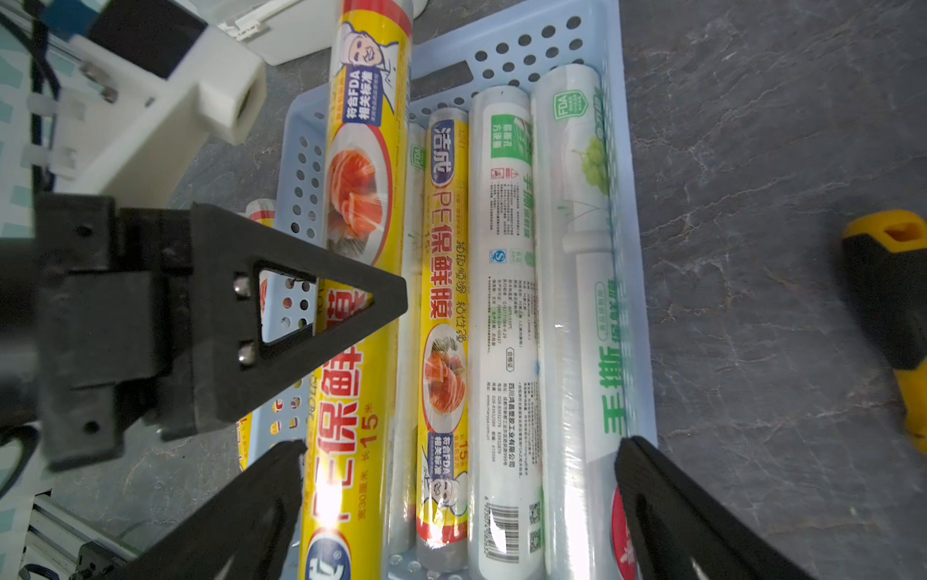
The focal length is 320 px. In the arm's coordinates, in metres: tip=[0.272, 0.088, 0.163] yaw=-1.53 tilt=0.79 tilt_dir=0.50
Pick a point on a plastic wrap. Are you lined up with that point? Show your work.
Plastic wrap: pixel (584, 403)
Spot straight below the gripper: (536, 413)
Gap right in the image ≈ 0.029 m
Gap up in the image ≈ 0.007 m
Image right, in the arm's axes = (cos(yaw), sin(yaw)) = (cos(-1.53), sin(-1.53)) = (0.041, -0.999)
Image up, in the arm's axes = (-sin(yaw), cos(yaw)) = (0.999, 0.041)
Move = gap right × image right + gap up × image up = 0.029 × (0.041, -0.999) + 0.007 × (0.999, 0.041) = (0.008, -0.029) m
Goal = tip + move = (0.272, 0.088) + (0.008, -0.029) = (0.280, 0.059) m
Length of the move = √(0.008² + (-0.029)²) = 0.030 m
Lined up (within 0.02 m)? 0.030 ≥ 0.02, so no
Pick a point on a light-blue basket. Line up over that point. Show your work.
Light-blue basket: pixel (542, 35)
Spot straight below the gripper: (536, 413)
Gap right in the image ≈ 0.022 m
Gap up in the image ≈ 0.219 m
Image right, in the arm's axes = (cos(yaw), sin(yaw)) = (cos(-1.53), sin(-1.53)) = (0.041, -0.999)
Image up, in the arm's axes = (-sin(yaw), cos(yaw)) = (0.999, 0.041)
Move = gap right × image right + gap up × image up = 0.022 × (0.041, -0.999) + 0.219 × (0.999, 0.041) = (0.220, -0.013) m
Goal = tip + move = (0.272, 0.088) + (0.220, -0.013) = (0.492, 0.075) m
Length of the move = √(0.220² + (-0.013)²) = 0.220 m
Lined up already (within 0.02 m)? 0.220 ≥ 0.02, so no
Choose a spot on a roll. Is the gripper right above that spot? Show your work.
Roll: pixel (507, 534)
Spot straight below the gripper: (536, 413)
Gap right in the image ≈ -0.018 m
Gap up in the image ≈ -0.062 m
Image right, in the arm's axes = (cos(yaw), sin(yaw)) = (cos(-1.53), sin(-1.53)) = (0.041, -0.999)
Image up, in the arm's axes = (-sin(yaw), cos(yaw)) = (0.999, 0.041)
Move = gap right × image right + gap up × image up = -0.018 × (0.041, -0.999) + (-0.062) × (0.999, 0.041) = (-0.063, 0.015) m
Goal = tip + move = (0.272, 0.088) + (-0.063, 0.015) = (0.209, 0.103) m
Length of the move = √((-0.063)² + 0.015²) = 0.065 m
Lined up (within 0.02 m)? 0.065 ≥ 0.02, so no
